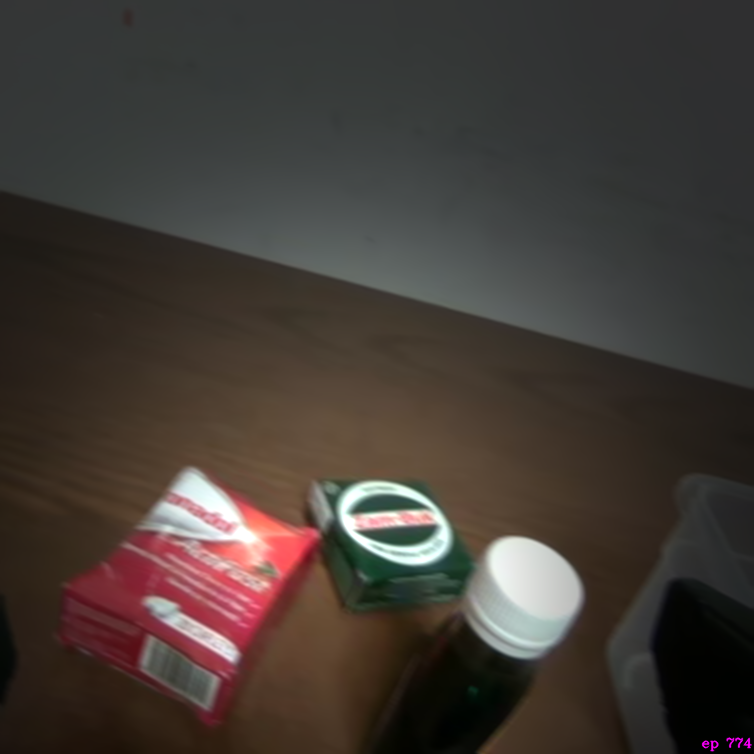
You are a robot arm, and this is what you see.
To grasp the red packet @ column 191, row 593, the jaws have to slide left.
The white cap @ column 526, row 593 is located 4.6in from the end effector's fingertips.
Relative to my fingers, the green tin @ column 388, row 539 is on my right.
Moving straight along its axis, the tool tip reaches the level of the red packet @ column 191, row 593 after 4.9in.
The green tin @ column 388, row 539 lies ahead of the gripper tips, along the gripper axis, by 7.4in.
